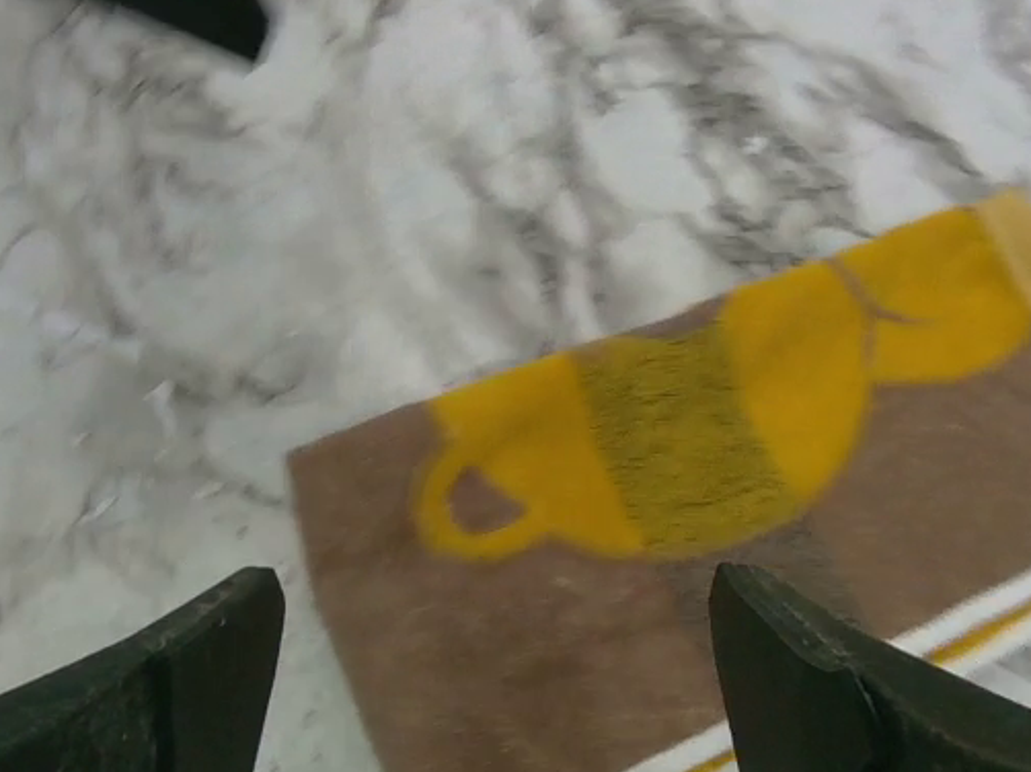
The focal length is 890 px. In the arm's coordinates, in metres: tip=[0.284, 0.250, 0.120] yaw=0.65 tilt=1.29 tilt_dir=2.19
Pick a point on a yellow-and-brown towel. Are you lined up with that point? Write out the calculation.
Yellow-and-brown towel: at (886, 430)
Going straight down, the gripper lands at: (474, 681)
Offset right in the picture ≈ 0.122 m
Offset up in the picture ≈ 0.074 m
Picture right, in the arm's axes = (cos(yaw), sin(yaw)) = (cos(0.65), sin(0.65)) = (0.796, 0.605)
Picture up, in the arm's axes = (-sin(yaw), cos(yaw)) = (-0.605, 0.796)
Move = offset right × picture right + offset up × picture up = 0.122 × (0.796, 0.605) + 0.074 × (-0.605, 0.796) = (0.052, 0.133) m
Goal = tip + move = (0.284, 0.250) + (0.052, 0.133) = (0.336, 0.383) m
Length of the move = √(0.052² + 0.133²) = 0.143 m
Lined up (within 0.02 m)? 0.143 ≥ 0.02, so no
